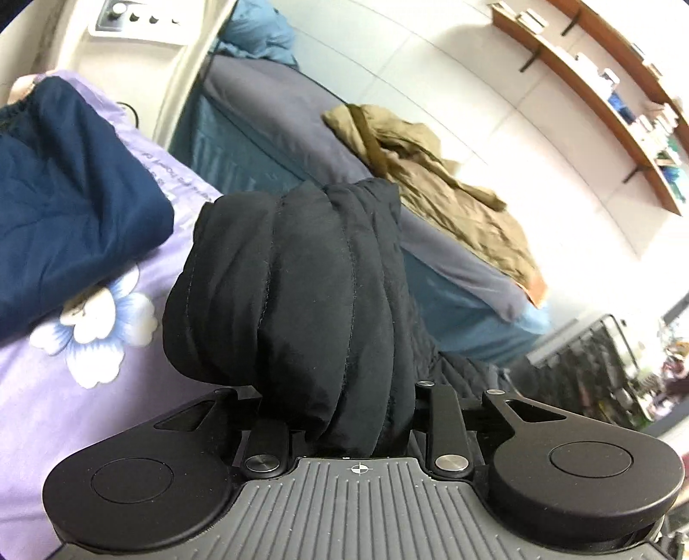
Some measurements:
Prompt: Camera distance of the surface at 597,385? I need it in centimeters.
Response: About 104.2 cm.

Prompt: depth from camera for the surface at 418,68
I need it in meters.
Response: 1.171 m from the camera.

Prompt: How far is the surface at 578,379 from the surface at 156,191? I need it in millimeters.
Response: 1571 mm or so.

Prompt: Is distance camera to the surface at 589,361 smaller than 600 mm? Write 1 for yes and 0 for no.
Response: 0

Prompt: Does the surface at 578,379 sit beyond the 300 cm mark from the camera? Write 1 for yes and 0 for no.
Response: 0

